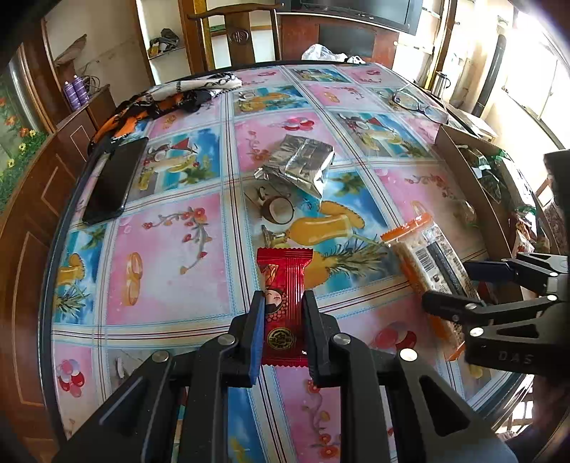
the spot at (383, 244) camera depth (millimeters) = 182
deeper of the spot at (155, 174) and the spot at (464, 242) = spot at (155, 174)
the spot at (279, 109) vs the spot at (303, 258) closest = spot at (303, 258)
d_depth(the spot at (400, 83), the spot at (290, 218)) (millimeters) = 210
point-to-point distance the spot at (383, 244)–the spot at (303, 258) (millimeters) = 95
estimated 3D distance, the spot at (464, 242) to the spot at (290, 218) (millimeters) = 198
